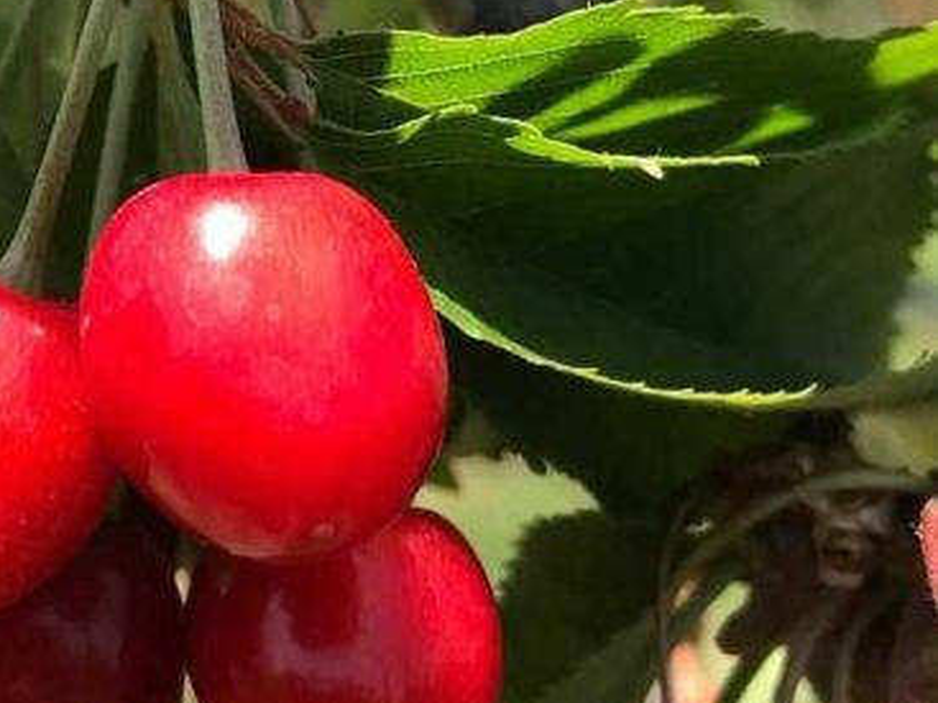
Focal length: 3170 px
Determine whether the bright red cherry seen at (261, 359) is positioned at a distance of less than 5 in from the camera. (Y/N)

N

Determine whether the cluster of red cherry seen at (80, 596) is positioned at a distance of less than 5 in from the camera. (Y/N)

N

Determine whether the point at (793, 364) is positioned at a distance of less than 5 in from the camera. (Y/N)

N

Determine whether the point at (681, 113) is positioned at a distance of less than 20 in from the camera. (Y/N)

Y

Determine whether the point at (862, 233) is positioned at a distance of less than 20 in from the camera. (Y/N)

Y

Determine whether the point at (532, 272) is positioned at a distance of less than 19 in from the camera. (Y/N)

Y

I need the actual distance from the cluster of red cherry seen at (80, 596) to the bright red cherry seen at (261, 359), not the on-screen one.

About 1.4 in

